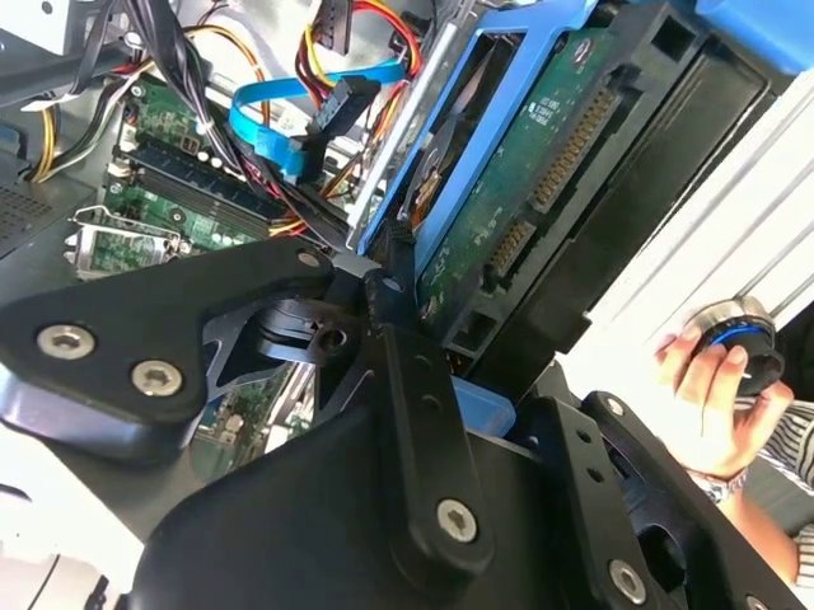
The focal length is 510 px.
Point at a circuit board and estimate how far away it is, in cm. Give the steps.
Pixel: (504, 184)
Opposite edges: (427, 317), (596, 29)
Size in pixels = √((596 - 427)² + (317 - 29)²) = 334 px
Real size ≈ 6.9 cm
Distance from the camera = focal length × real size / size in pixels = 510 × 6.9 / 334 = 10.5 cm
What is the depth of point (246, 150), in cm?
27.8
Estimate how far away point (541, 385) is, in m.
0.115
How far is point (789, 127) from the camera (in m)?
0.340
